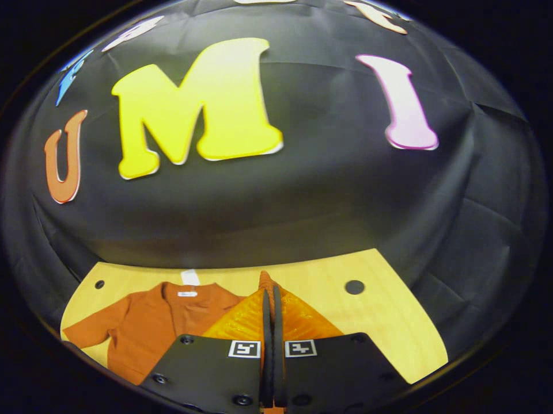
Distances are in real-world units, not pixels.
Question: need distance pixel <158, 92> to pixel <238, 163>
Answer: About 24.8 centimetres, straight-line.

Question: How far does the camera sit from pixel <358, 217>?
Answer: 43.8 centimetres.

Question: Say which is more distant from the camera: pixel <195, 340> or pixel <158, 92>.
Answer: Farther: pixel <158, 92>

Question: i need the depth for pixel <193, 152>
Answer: 30.2 centimetres.

